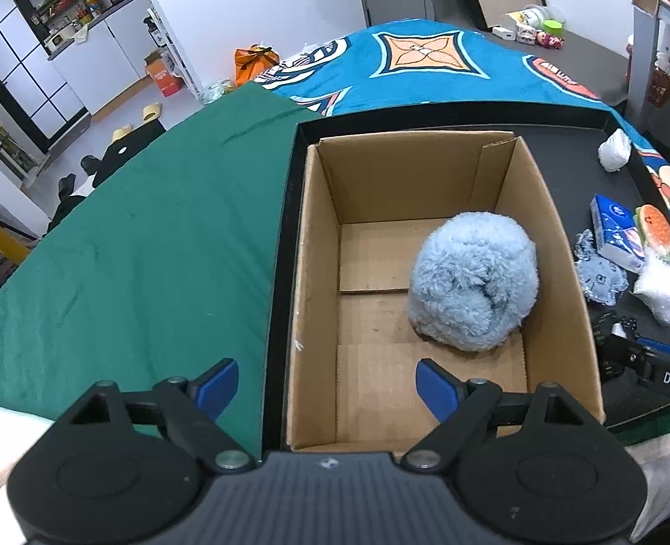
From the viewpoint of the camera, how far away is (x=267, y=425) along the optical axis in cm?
20.6

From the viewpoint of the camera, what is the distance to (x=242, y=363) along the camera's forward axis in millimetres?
266

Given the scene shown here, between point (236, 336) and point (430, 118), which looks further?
point (430, 118)

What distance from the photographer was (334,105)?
42.2 cm

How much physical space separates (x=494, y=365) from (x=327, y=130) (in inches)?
11.86

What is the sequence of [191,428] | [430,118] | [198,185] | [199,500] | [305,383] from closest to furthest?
[199,500] → [191,428] → [305,383] → [430,118] → [198,185]

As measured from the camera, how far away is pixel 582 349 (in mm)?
129

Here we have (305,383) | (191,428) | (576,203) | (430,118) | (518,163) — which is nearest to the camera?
(191,428)

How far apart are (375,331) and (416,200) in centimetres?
10.9

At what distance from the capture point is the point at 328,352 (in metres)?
0.210

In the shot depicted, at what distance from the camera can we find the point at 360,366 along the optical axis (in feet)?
0.748

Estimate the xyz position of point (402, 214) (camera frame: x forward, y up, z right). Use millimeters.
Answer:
(270, 49, 57)

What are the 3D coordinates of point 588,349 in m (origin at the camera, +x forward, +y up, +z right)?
(0.124, -0.037, 0.126)

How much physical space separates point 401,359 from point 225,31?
149.3 cm

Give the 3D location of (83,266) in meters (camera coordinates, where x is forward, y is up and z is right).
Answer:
(0.391, 0.012, -0.382)

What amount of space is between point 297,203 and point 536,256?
22.5 centimetres

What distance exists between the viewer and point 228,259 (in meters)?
0.326

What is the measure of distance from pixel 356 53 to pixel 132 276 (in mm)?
508

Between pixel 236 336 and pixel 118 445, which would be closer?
pixel 118 445

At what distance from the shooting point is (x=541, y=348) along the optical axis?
17.8 centimetres

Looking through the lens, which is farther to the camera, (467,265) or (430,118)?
(430,118)

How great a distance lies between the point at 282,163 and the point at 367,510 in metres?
0.385

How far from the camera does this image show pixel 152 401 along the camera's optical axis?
0.079 meters
